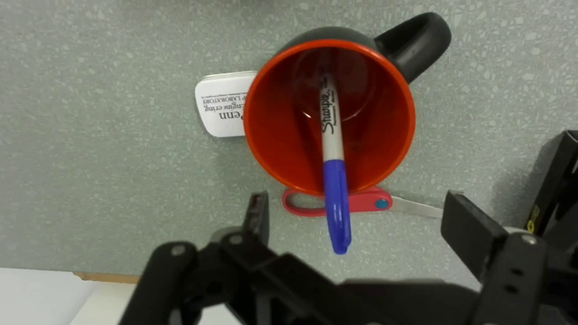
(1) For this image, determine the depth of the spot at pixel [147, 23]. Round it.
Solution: 10 in.
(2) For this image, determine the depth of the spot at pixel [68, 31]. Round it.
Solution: 10 in.
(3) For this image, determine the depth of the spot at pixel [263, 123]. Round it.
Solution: 8 in.
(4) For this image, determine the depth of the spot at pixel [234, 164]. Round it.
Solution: 12 in.
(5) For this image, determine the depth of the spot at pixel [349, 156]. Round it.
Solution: 8 in.
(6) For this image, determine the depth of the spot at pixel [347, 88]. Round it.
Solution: 9 in.
